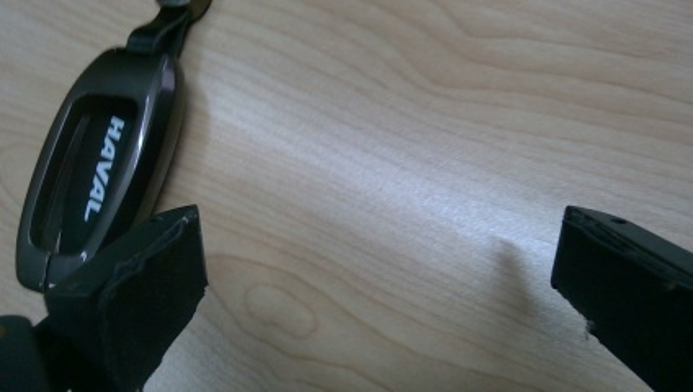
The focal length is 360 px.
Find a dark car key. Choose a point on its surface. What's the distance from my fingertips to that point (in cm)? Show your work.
Where the fingertips would meet: pixel (374, 216), depth ≈ 11.2 cm
Dark car key: pixel (107, 152), depth ≈ 11.7 cm
Forward = object depth - fingertip depth = 11.7 - 11.2 = 0.5 cm
Right of the fingertips ≈ -8.8 cm
Down from the fingertips ≈ -2.1 cm
Total distance = √(forward² + right² + down²) = √(0.5² + (-8.8)² + (-2.1)²) = 9.1 cm
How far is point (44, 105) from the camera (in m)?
0.146
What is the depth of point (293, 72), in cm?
13.9
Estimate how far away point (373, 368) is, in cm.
10.7
